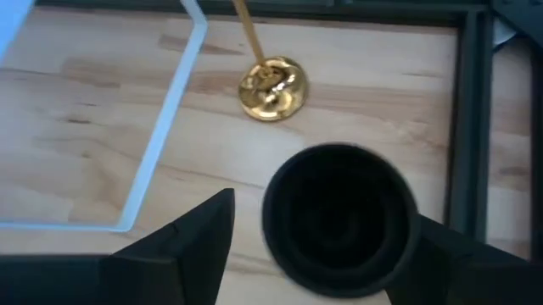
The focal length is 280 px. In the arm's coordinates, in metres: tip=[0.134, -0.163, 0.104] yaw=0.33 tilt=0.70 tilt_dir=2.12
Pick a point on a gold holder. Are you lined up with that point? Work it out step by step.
Gold holder: pixel (274, 84)
Spot straight below the gripper: (298, 200)
Gap right in the image ≈ -0.028 m
Gap up in the image ≈ 0.124 m
Image right, in the arm's axes = (cos(yaw), sin(yaw)) = (cos(0.33), sin(0.33)) = (0.946, 0.324)
Image up, in the arm's axes = (-sin(yaw), cos(yaw)) = (-0.324, 0.946)
Move = gap right × image right + gap up × image up = -0.028 × (0.946, 0.324) + 0.124 × (-0.324, 0.946) = (-0.067, 0.108) m
Target = tip + move = (0.134, -0.163) + (-0.067, 0.108) = (0.067, -0.055) m
Length of the move = √((-0.067)² + 0.108²) = 0.127 m
Lined up (within 0.02 m)? 0.127 ≥ 0.02, so no
